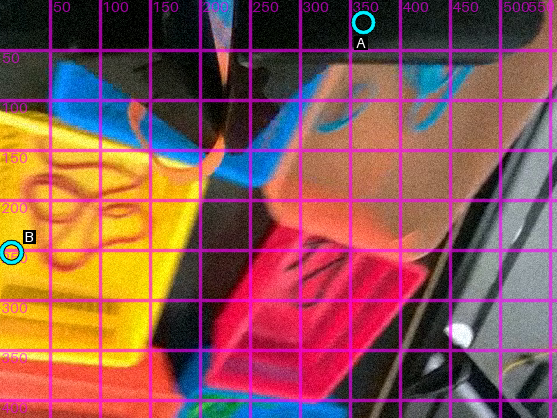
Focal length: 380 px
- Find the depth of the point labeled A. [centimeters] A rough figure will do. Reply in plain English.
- It's about 4 cm away.
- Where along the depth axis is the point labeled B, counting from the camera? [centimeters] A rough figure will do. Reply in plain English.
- It's roughly 24 cm from the lens.
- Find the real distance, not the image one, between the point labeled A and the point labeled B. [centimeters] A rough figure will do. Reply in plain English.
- The distance is about 28 cm.
